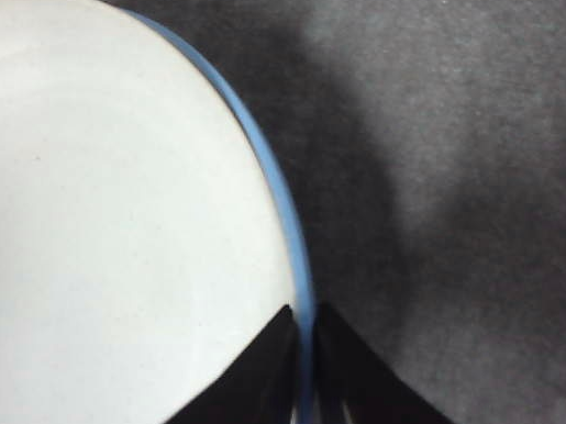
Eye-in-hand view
Input: Distance of the spot at (398,335) from camera < 300 millimeters? True or false?
Output: True
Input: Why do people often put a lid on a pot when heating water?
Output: A lid keeps the heat in, so the water boils sooner.
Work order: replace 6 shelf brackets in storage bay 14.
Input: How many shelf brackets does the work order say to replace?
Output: 6 shelf brackets
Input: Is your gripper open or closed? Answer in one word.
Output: Closed
Input: Would you say the white plate at pixel (99,225) or the blue plate at pixel (293,225) is farther from the camera? Tell me briefly.
Output: The white plate is the more distant one.
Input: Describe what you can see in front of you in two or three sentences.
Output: A round, white, plate-like object with a blue rim fills the left side of the view, with a dark grey, speckled surface to its right. Two dark gripper fingers meet at the rim near the bottom of the view.
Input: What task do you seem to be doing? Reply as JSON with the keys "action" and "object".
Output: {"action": "gripping by the edge", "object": "round plate-like item"}
